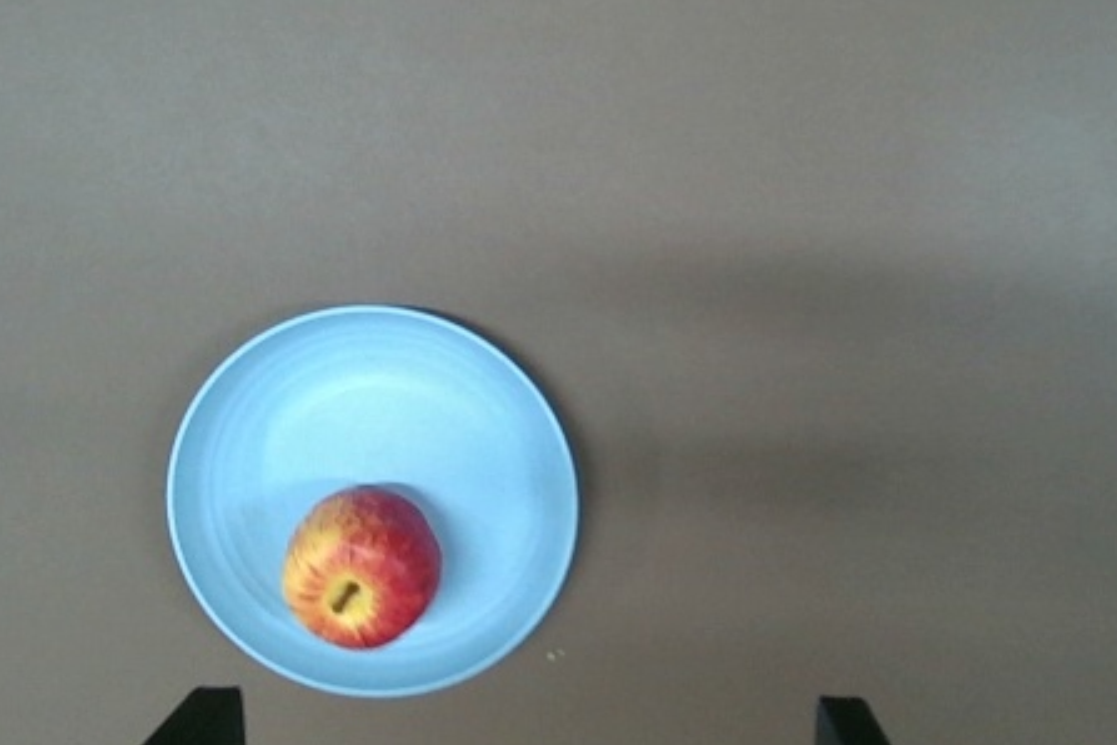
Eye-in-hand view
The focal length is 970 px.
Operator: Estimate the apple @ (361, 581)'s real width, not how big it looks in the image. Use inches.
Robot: 3in.
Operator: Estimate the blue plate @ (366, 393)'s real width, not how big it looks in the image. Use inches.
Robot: 8in.
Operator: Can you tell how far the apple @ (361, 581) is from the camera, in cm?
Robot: 44cm.
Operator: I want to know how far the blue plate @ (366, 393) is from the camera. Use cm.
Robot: 48cm.
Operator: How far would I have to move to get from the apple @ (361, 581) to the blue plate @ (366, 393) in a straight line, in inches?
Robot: 4in.
